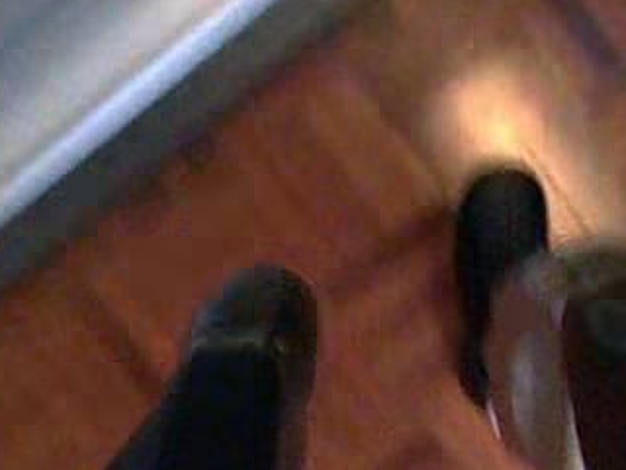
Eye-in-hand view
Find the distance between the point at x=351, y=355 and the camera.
25.2 inches
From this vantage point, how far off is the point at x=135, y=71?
21.0 inches
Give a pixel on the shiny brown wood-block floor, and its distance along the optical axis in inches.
x=339, y=192, 24.8 inches
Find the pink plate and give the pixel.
pink plate not visible
